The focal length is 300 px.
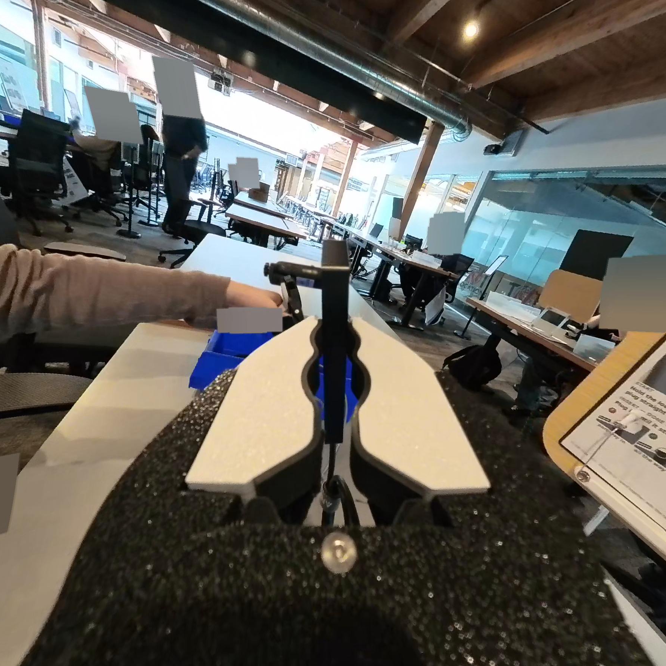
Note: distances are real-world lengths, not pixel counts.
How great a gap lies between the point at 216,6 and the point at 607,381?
5286 millimetres

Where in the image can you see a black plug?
(287,270)

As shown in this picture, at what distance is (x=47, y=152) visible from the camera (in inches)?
109.15

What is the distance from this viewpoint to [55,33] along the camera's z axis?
4.939 meters

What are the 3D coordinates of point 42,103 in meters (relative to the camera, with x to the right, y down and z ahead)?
(-4.385, -3.458, 4.765)

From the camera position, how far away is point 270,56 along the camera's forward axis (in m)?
4.215

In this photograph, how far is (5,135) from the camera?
2432mm

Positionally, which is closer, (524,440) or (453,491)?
(453,491)

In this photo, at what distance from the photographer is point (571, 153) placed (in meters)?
4.073

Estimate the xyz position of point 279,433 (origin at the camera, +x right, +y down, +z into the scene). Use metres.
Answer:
(-0.013, 0.025, 0.074)

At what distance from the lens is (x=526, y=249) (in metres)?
4.517

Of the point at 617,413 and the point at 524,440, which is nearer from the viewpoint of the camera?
the point at 617,413

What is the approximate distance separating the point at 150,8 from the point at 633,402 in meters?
5.833

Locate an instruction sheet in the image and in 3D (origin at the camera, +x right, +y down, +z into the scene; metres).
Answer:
[638,430], at (0.338, 0.109, 0.327)

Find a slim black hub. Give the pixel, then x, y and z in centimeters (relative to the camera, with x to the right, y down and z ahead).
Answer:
[334, 333], at (0.1, 0.1, 12.4)

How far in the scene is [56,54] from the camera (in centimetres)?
498.0

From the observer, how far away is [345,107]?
15.356ft

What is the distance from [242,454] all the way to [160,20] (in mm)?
5784

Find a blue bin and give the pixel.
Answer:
(224, 352)

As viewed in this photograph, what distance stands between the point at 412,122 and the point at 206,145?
3505mm

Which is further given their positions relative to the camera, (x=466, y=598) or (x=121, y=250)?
(x=121, y=250)
